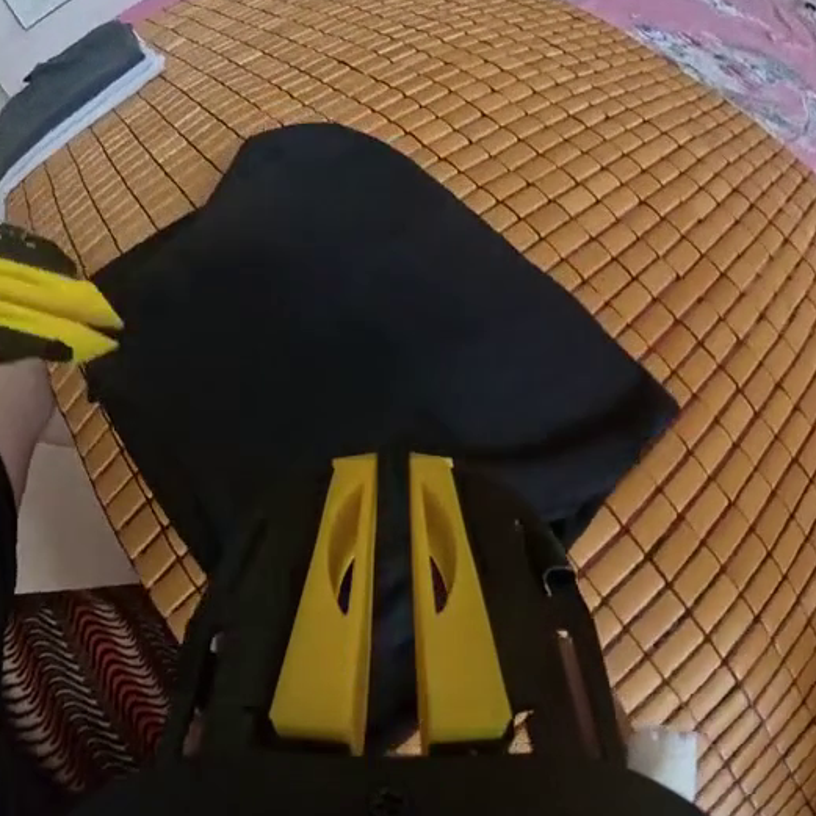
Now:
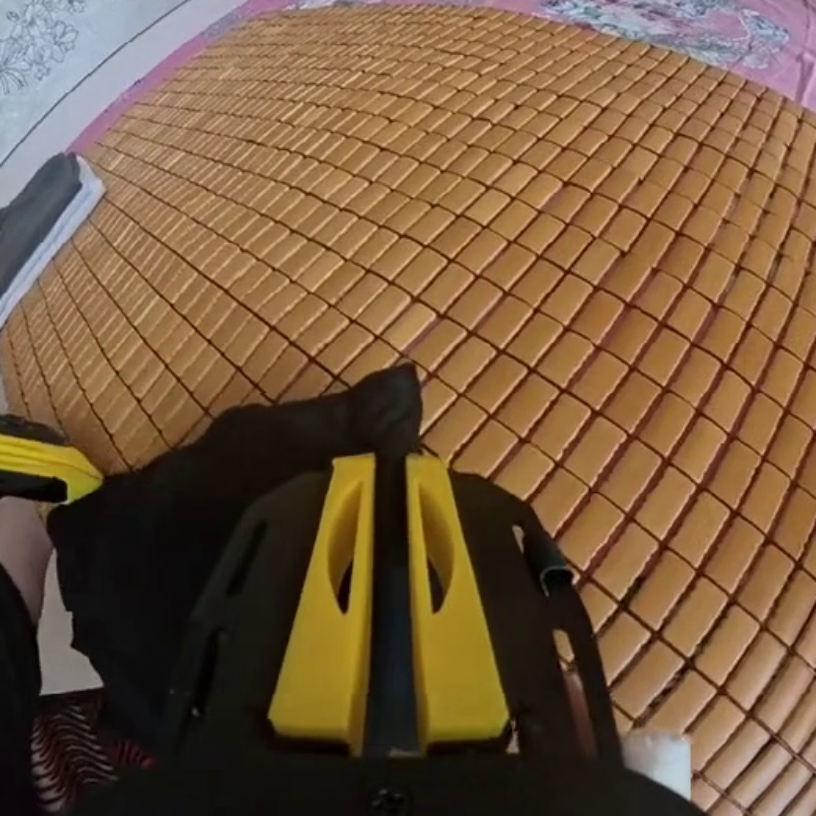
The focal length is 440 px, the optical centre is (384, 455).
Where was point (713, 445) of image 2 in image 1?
[722, 448]
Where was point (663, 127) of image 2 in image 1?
[724, 179]
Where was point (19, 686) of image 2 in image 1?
[1, 587]
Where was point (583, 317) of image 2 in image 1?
[641, 320]
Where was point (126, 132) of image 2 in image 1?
[187, 17]
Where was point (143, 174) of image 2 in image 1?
[211, 63]
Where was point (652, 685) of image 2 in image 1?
[658, 620]
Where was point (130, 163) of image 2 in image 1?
[194, 49]
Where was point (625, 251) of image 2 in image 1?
[680, 275]
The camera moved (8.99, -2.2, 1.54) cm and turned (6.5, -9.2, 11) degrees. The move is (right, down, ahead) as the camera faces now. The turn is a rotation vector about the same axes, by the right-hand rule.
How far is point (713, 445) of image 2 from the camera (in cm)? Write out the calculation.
Match in image 1: (722, 448)
Lens distortion: too large to triangulate
Depth by eye: about 19.6 cm
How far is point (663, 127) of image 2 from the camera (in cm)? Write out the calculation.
Match in image 1: (724, 179)
Lens distortion: too large to triangulate
Depth by eye: about 26.3 cm
